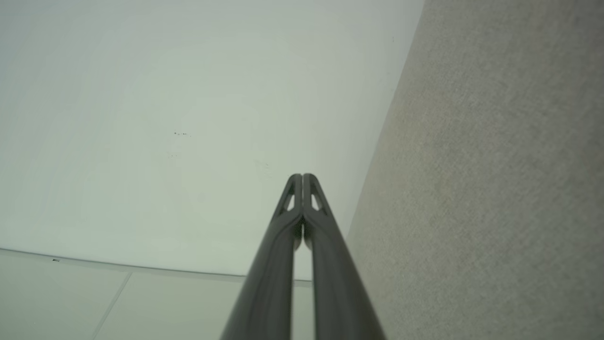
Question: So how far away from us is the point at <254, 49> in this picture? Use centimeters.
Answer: Approximately 52.4 cm

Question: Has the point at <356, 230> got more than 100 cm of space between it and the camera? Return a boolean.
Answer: False

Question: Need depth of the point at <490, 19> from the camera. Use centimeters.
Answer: Approximately 17.3 cm

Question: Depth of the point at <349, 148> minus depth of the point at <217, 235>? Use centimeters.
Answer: Approximately -20.8 cm

